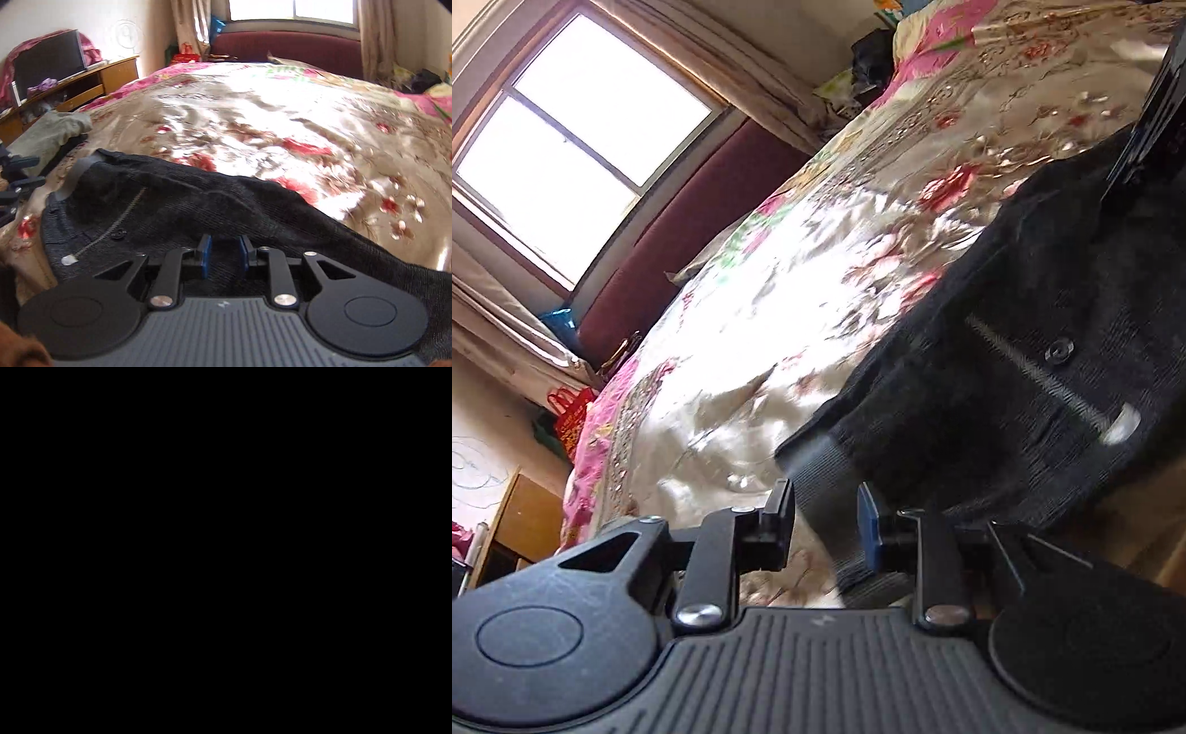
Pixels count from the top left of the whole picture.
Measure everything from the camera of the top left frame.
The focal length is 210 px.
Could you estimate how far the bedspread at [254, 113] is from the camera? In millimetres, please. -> Depth: 468 millimetres.
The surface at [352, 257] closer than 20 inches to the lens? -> yes
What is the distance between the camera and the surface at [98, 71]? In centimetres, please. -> Depth: 113.2 centimetres.
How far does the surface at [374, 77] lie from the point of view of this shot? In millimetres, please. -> Close to 1418 millimetres.
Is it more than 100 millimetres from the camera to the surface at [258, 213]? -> yes
